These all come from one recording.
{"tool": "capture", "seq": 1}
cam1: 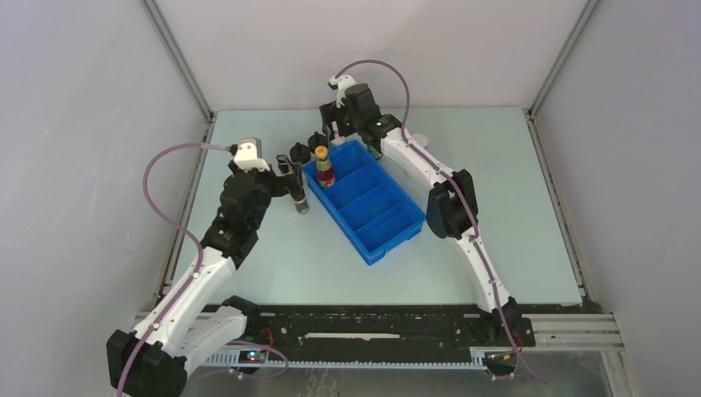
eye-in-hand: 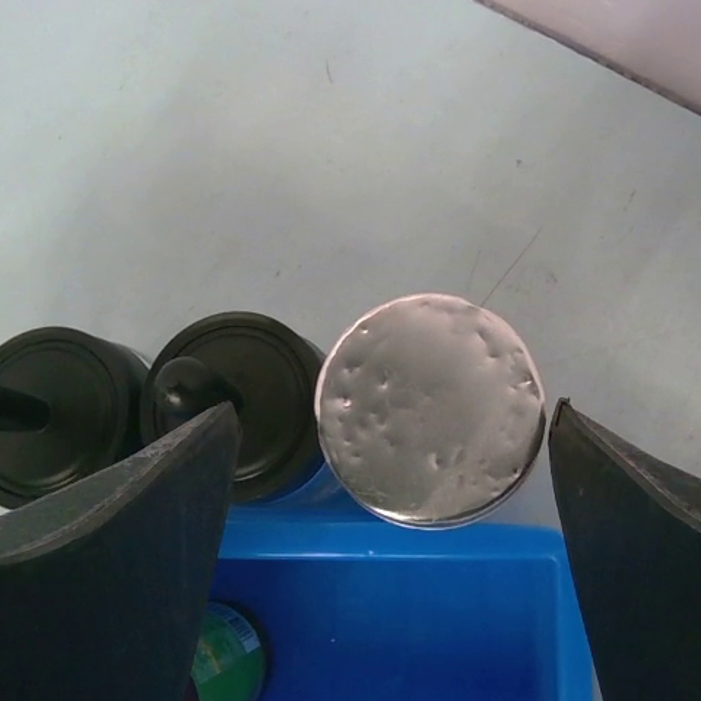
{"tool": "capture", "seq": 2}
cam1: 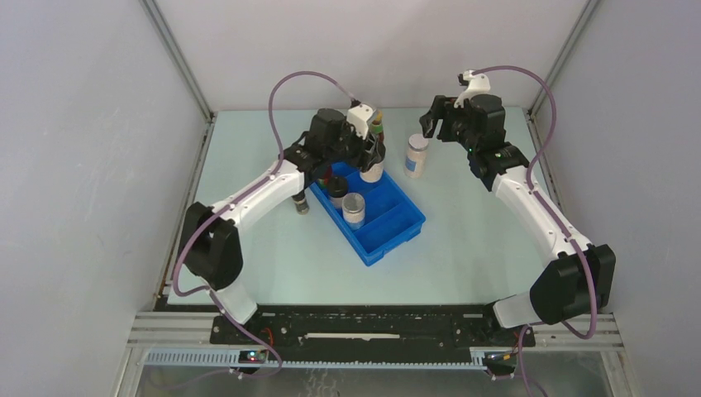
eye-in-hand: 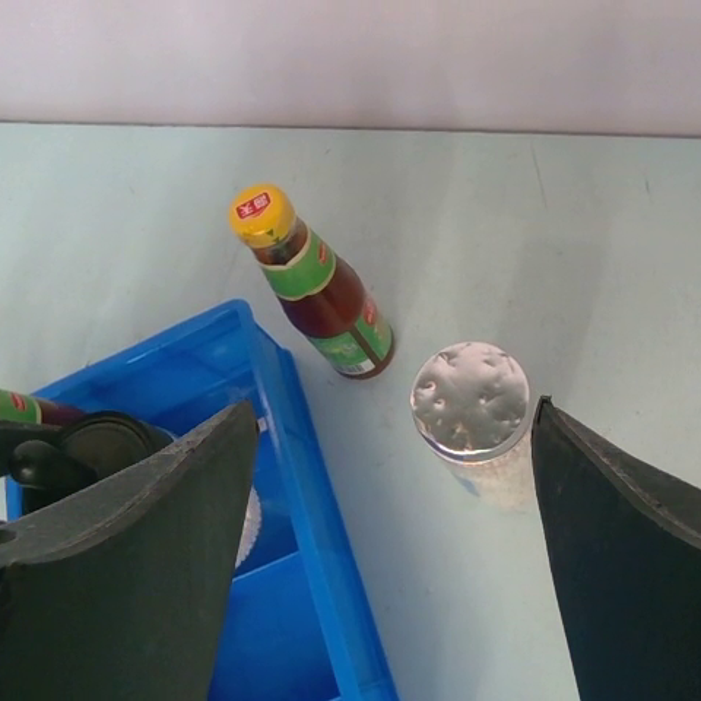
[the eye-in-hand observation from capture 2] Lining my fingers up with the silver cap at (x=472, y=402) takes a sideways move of four centimetres to the right.
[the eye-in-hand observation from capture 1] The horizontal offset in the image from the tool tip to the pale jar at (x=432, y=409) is one centimetre to the right.
